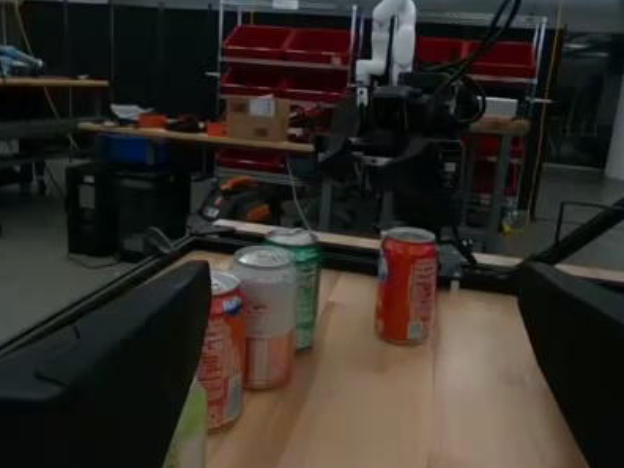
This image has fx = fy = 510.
Prompt: Along the gripper's pointing direction, how far is the fingertip plane from the green can located at column 295, row 240? Roughly is fine. Write numbers in words.
Response: Thirty-eight centimetres.

